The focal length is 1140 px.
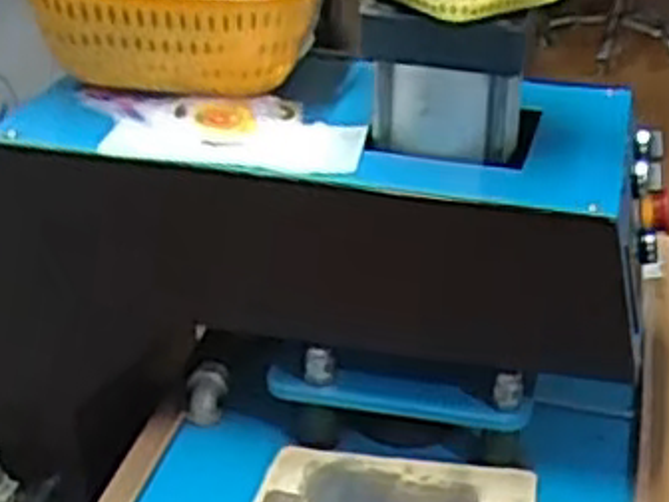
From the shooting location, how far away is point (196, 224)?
813 mm

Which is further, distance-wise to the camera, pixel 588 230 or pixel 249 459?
pixel 249 459

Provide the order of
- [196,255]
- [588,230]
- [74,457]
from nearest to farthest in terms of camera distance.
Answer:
[588,230]
[196,255]
[74,457]

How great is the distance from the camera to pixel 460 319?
0.86 m

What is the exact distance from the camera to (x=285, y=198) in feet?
2.54

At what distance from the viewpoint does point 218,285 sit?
854 millimetres

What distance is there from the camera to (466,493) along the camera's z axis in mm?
813

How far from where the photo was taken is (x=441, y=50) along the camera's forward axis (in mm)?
760

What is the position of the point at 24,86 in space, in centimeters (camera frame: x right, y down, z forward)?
(-32.1, -17.0, 127.0)

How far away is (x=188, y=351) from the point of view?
89.4 centimetres

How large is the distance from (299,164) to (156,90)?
15.3 cm

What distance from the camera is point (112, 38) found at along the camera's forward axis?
2.797ft

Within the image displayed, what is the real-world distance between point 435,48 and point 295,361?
0.25 m

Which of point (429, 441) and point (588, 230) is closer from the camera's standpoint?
point (588, 230)

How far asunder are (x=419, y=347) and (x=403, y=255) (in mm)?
111

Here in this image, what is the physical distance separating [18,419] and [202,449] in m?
0.17

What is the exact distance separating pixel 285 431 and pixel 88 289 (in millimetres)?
180

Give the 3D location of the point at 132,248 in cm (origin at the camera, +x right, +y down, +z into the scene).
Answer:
(-14.2, -0.1, 84.2)

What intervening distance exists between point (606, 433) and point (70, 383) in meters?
0.42

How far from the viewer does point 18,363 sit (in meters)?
0.92

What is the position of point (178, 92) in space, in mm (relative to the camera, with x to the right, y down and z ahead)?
(-112, -114, 864)

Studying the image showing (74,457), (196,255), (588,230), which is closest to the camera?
(588,230)

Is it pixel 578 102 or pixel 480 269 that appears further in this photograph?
pixel 578 102
